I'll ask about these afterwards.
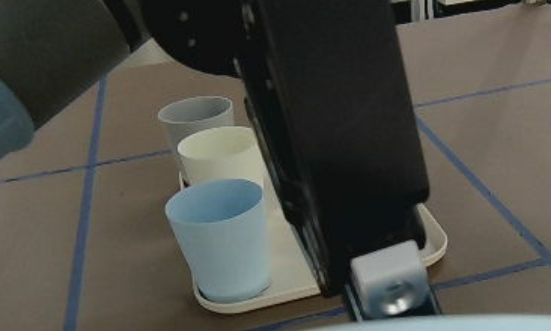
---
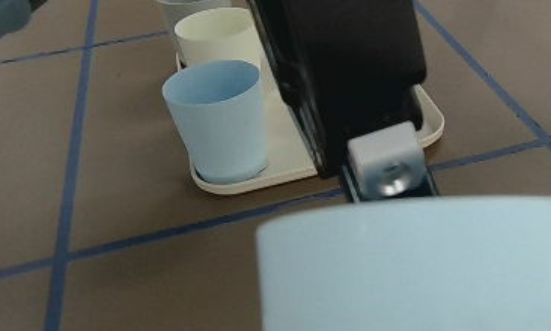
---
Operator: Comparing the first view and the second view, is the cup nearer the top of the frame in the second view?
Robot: yes
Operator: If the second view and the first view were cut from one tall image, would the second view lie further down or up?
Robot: down
